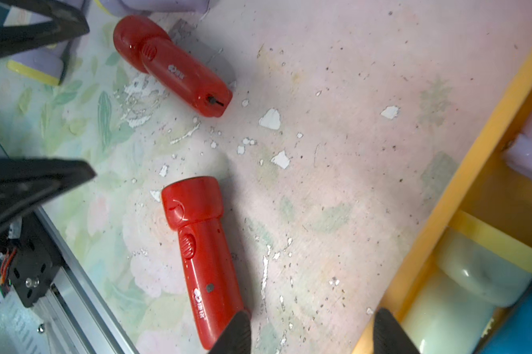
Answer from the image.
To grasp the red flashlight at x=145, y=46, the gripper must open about 1.3 inches.
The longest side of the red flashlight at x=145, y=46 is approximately 4.9 inches.
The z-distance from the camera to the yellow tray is 6.5 inches.
